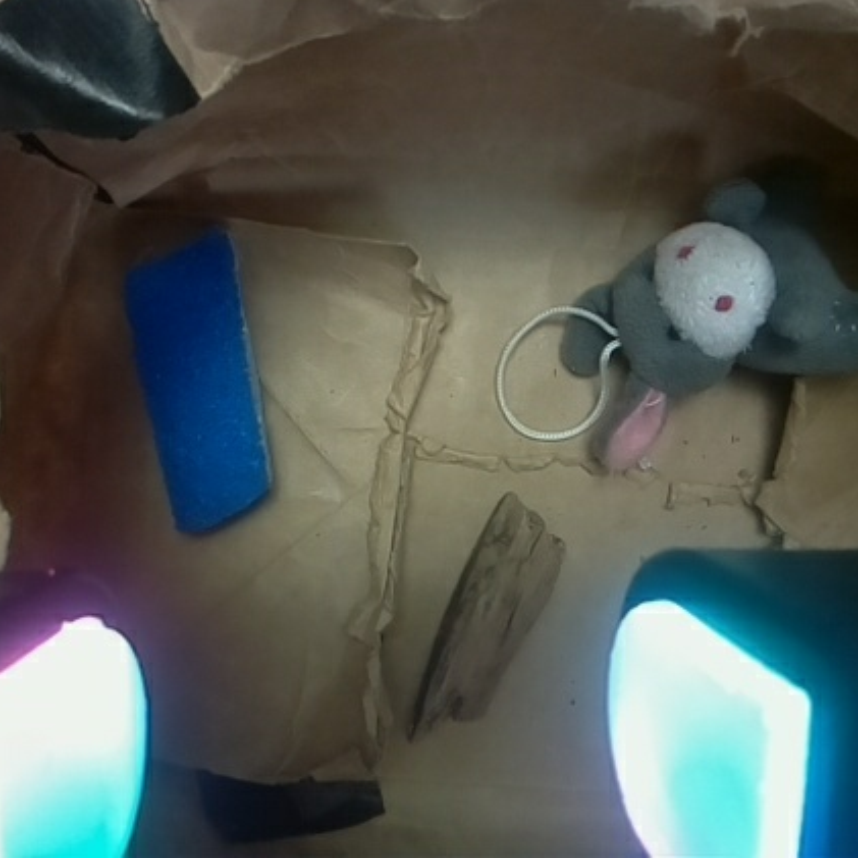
width across the blue sponge (inches): 1.1
the blue sponge estimated length (inches): 2.8
the blue sponge depth value (inches): 6.8
